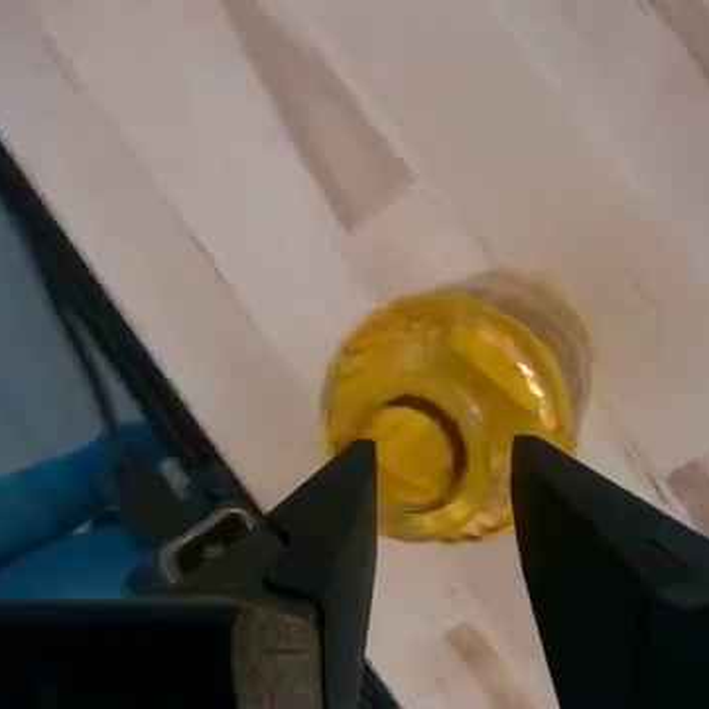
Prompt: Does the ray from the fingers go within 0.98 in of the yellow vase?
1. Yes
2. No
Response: 1. Yes

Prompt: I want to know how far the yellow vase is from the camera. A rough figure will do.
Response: 5 in

